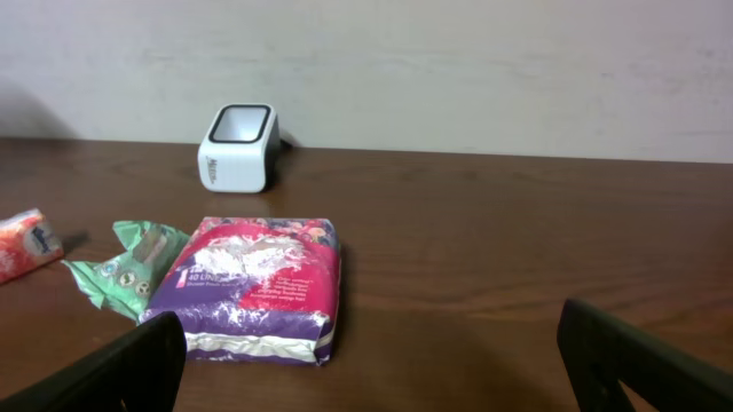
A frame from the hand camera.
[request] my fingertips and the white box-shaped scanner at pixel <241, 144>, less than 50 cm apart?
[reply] Yes
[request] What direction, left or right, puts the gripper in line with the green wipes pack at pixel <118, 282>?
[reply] Left, judging by the image.
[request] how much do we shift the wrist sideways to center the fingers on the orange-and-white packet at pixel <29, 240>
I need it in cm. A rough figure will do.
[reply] Looks like 32 cm left.
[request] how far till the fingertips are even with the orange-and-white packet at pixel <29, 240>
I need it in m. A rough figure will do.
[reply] About 0.23 m.
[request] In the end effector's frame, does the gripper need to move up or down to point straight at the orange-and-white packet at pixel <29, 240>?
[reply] In the gripper's frame, pointing straight at the orange-and-white packet at pixel <29, 240> requires the gripper to move down.
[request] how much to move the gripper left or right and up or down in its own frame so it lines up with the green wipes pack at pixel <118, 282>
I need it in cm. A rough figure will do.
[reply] The sideways and vertical offset from the gripper's axis to the green wipes pack at pixel <118, 282> is 19 cm left and 10 cm down.
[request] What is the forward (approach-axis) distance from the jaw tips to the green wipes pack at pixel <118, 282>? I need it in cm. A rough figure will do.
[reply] I'd say 16 cm.
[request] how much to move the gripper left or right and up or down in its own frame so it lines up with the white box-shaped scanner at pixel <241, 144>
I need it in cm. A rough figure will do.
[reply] It's 16 cm left and 6 cm down in the gripper's frame.
